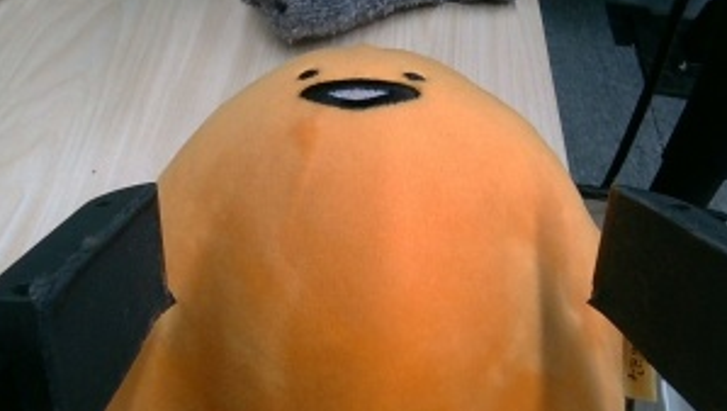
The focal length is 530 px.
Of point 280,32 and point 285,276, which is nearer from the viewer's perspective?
point 285,276

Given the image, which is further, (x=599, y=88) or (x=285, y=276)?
(x=599, y=88)

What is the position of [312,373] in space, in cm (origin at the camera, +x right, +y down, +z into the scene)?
(-0.9, 2.8, 8.9)

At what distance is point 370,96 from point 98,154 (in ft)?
0.509

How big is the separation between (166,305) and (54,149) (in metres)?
0.167

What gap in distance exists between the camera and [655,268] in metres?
0.086

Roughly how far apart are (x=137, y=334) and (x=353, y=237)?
0.039 meters

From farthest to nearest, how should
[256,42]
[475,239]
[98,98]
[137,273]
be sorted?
1. [256,42]
2. [98,98]
3. [475,239]
4. [137,273]

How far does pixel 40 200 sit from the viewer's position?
0.675 ft

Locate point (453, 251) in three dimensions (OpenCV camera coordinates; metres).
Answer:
(0.016, 0.008, 0.099)

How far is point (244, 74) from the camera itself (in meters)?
0.254

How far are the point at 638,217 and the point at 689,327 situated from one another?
1.8 centimetres

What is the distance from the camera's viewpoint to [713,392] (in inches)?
2.98

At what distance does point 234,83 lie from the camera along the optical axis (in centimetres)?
25.0

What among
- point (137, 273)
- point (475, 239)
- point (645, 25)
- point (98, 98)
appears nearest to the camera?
point (137, 273)

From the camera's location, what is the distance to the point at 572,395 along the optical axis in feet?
0.331

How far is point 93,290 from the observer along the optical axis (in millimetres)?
67

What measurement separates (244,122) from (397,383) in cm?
6.8

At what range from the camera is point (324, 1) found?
25.2 cm

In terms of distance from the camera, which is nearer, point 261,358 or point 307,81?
point 261,358

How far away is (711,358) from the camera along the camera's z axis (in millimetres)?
76

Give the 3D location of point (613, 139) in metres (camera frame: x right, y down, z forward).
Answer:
(0.533, -0.142, 1.151)

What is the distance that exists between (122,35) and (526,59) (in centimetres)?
21.1
